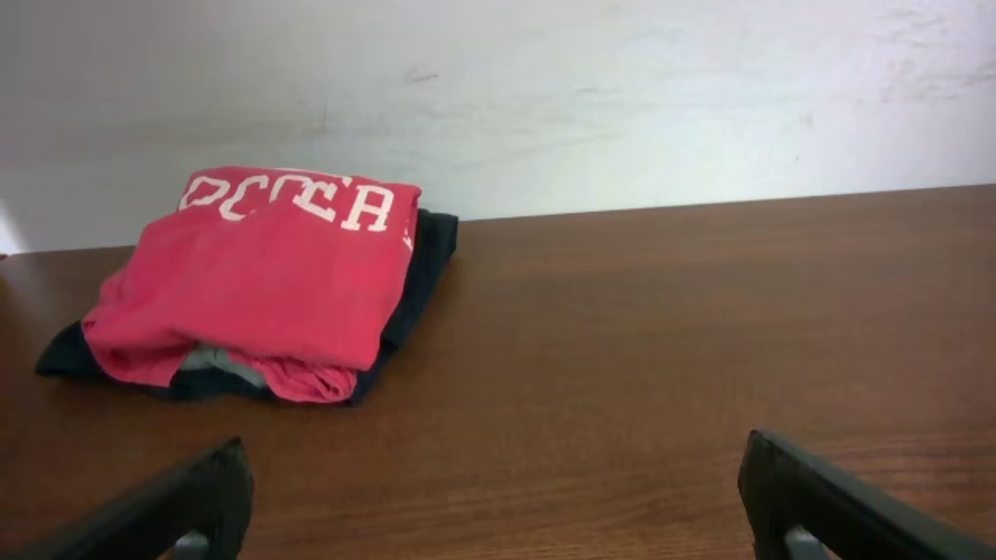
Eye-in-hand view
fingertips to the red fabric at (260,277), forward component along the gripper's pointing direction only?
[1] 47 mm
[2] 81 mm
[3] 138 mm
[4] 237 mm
4

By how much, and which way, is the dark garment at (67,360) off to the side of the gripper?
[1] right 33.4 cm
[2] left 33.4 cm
2

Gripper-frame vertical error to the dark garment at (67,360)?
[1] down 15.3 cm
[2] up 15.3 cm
1

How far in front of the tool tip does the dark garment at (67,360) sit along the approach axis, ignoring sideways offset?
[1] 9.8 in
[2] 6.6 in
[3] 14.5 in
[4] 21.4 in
1

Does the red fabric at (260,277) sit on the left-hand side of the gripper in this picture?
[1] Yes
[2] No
1

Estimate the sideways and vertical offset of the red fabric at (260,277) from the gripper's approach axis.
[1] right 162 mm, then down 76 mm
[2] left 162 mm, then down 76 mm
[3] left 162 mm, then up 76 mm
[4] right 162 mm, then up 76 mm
2

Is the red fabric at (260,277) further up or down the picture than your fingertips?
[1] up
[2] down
1

